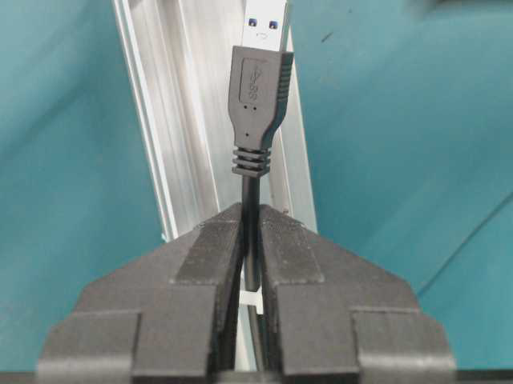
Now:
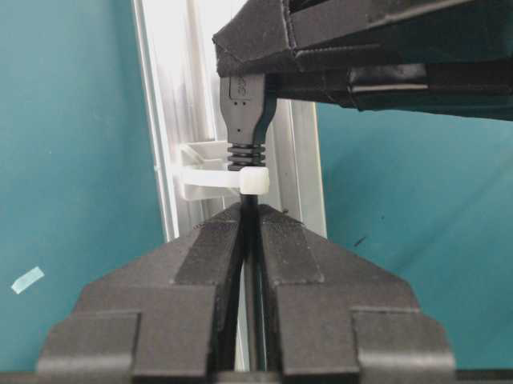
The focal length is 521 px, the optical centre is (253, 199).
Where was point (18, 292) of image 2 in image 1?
out of view
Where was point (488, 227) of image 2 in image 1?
[462, 34]
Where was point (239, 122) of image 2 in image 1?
moved
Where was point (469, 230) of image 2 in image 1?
[442, 37]
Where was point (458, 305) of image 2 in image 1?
[432, 117]
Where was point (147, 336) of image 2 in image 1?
on the gripper
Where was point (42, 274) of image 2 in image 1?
out of view
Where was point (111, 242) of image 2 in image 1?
[59, 26]
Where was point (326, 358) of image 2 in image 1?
on the gripper
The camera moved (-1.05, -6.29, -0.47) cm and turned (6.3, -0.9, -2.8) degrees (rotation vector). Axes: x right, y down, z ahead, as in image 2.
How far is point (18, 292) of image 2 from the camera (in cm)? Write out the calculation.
In image 1: out of view, so can't triangulate
Depth ≈ 19.5 cm
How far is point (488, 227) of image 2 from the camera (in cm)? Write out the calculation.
In image 1: (462, 34)
Lens distortion: small
Without the rotation = (462, 34) rotated by (-6.3, 0.9, 2.8) degrees = (472, 105)
Parallax in y = 105 − 227 = -122 px
Pixels from centre = 105 − 199 = -94 px
Depth = (focal length × move down − pixels from centre × move ahead) ÷ parallax = (521 × (-6.29) − (-94) × (-0.47)) ÷ (-122) = (-3277.09 − 44.18) ÷ (-122) = -3321.27 ÷ (-122) = 27.2 cm
